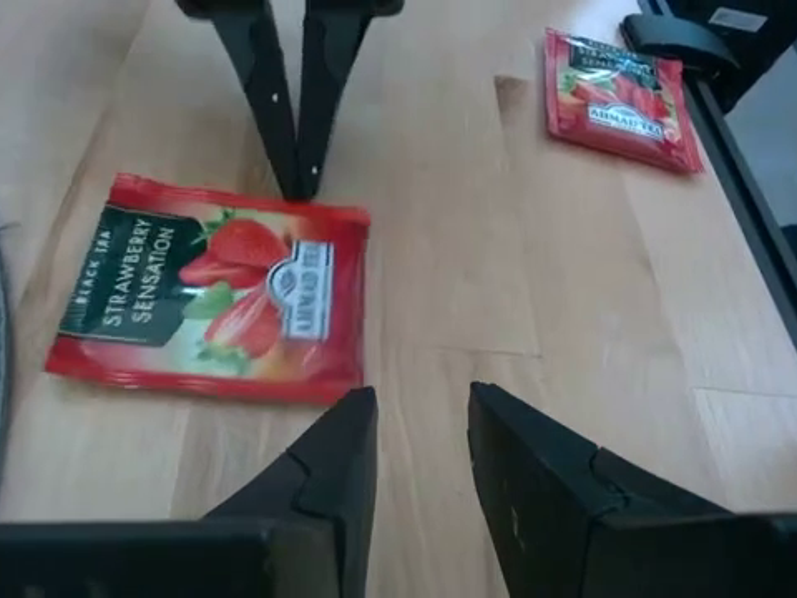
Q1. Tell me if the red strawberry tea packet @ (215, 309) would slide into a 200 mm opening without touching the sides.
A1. Yes.

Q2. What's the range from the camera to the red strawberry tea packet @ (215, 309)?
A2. The depth is 144 mm.

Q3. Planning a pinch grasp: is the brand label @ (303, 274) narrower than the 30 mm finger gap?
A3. Yes.

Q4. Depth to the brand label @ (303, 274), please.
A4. Depth: 155 mm.

